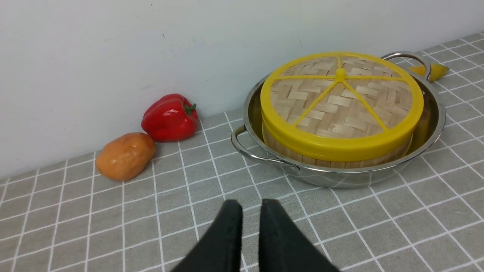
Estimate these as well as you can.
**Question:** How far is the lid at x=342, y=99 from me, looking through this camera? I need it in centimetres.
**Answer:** 44.5 centimetres

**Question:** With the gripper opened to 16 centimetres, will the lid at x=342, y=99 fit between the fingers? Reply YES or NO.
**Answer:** NO

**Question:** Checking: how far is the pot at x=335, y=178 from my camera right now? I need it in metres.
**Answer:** 0.421 metres

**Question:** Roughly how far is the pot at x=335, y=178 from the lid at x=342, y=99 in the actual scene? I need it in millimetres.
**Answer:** 104 millimetres

